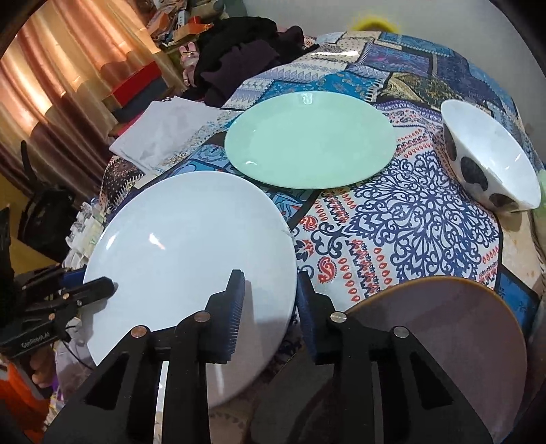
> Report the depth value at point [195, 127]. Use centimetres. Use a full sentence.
Looking through the camera, point [195, 127] is about 50.0 centimetres away.
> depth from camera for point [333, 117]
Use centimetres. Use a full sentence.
The distance between the lens and point [333, 117] is 22.2 centimetres.
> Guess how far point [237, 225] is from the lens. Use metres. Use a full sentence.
From where the picture was taken, point [237, 225] is about 0.150 metres away.
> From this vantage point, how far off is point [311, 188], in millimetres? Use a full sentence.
The estimated depth of point [311, 188] from the camera is 158 millimetres.
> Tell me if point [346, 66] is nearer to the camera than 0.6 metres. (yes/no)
yes
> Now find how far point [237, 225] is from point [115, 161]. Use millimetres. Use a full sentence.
The direct distance between point [115, 161] and point [237, 225] works out to 614 millimetres.
